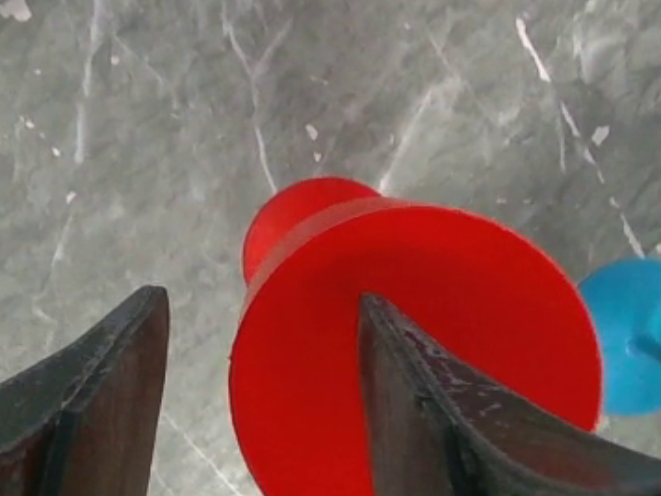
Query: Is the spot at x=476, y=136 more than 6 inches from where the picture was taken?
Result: Yes.
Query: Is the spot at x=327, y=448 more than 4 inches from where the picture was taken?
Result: Yes.
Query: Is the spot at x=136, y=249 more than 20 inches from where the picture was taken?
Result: No.
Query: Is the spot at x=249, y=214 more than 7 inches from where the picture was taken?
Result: Yes.
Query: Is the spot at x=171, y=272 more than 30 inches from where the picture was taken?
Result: No.
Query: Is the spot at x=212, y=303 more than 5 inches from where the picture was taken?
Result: Yes.
